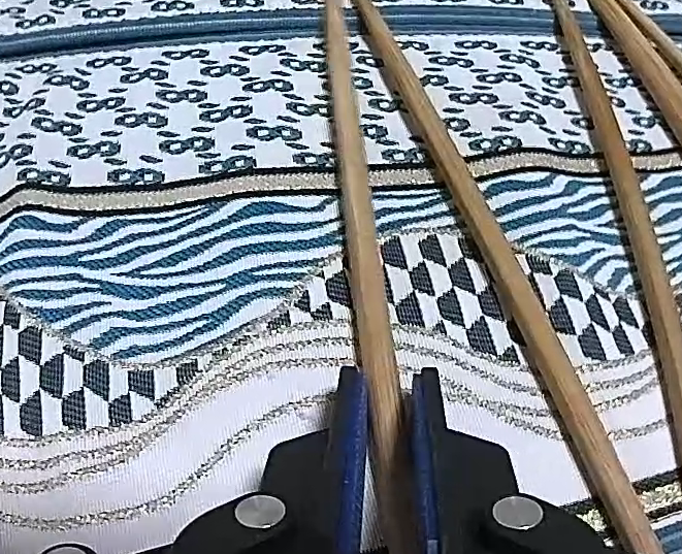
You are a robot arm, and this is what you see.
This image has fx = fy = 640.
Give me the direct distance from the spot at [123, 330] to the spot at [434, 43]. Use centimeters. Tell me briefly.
It's about 14.1 centimetres.
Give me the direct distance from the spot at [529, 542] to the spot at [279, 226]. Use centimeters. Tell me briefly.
It's about 10.2 centimetres.
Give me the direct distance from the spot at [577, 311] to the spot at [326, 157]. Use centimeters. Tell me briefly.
It's about 7.8 centimetres.
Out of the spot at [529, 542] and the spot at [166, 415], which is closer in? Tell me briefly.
Pretty sure it's the spot at [529, 542].
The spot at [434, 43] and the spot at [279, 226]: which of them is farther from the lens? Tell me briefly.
The spot at [434, 43] is deeper.
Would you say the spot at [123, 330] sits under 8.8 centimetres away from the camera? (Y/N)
N
